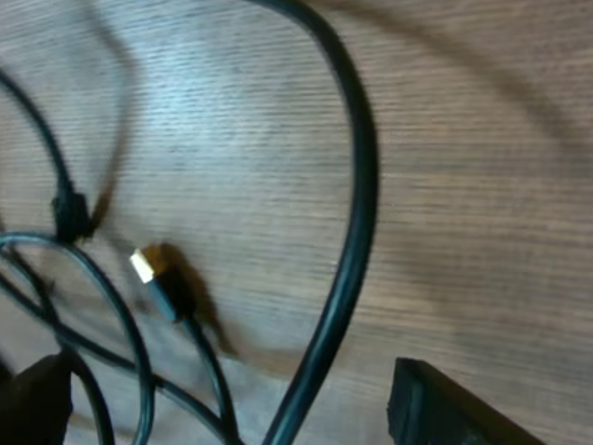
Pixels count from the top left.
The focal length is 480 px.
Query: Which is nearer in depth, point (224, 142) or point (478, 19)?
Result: Point (478, 19)
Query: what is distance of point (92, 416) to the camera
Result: 23.7 centimetres
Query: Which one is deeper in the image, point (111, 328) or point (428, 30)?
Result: Point (111, 328)
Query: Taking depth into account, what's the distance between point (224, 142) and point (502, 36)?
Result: 9.1 centimetres
